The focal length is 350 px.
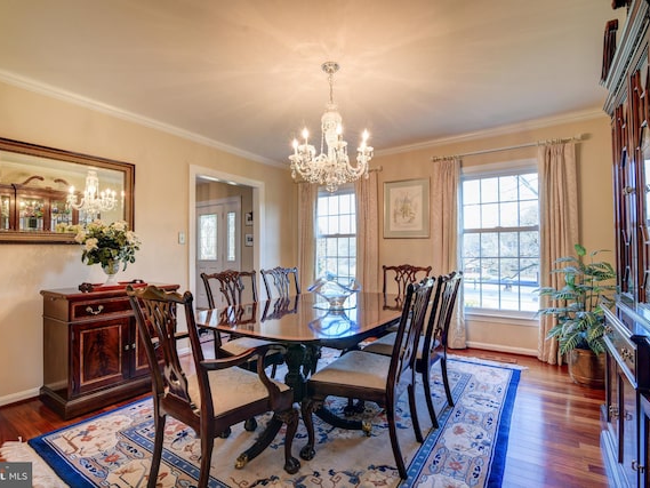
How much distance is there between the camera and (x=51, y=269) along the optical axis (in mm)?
2882

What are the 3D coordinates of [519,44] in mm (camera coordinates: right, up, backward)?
(1277, 1316, -2331)

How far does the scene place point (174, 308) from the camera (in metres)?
1.51

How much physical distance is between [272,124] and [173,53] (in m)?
1.43

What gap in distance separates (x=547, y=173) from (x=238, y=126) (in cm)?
330

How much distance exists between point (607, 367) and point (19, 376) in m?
4.08

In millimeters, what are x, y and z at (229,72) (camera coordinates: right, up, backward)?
(-723, 1287, -2618)

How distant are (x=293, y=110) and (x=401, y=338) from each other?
2460mm

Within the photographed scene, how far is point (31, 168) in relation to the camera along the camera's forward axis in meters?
2.76

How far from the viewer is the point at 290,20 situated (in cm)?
204

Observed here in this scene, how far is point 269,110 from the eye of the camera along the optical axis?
3.35 m

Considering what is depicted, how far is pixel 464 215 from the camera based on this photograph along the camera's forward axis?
4.28 m

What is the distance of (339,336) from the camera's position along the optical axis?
1.78 meters

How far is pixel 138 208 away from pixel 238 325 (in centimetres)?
215

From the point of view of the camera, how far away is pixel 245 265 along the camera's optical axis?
226 inches

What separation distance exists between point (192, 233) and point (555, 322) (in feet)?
13.0

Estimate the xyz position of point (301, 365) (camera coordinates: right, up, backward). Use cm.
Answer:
(-15, -74, -214)

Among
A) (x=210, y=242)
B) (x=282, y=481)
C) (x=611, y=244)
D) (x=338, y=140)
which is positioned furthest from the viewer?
(x=210, y=242)

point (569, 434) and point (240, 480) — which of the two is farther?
point (569, 434)

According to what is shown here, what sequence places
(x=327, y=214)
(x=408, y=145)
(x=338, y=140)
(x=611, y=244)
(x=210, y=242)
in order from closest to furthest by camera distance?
(x=338, y=140)
(x=611, y=244)
(x=408, y=145)
(x=327, y=214)
(x=210, y=242)

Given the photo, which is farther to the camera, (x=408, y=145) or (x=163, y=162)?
(x=408, y=145)

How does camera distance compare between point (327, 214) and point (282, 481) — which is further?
point (327, 214)

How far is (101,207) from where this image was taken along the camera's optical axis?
3.18 m
